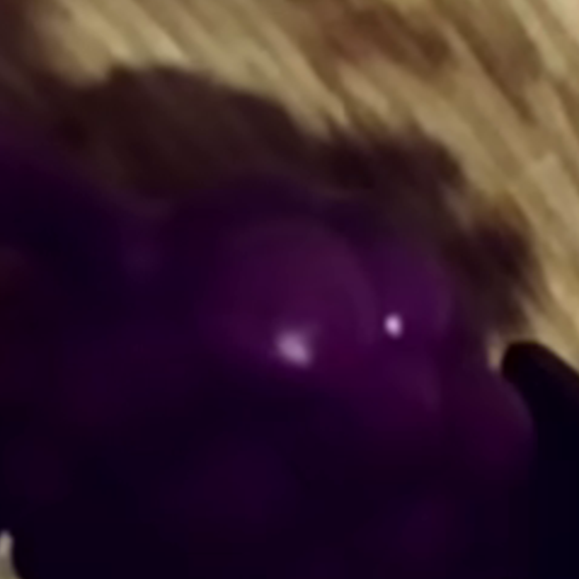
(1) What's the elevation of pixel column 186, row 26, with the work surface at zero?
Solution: 0.0 centimetres
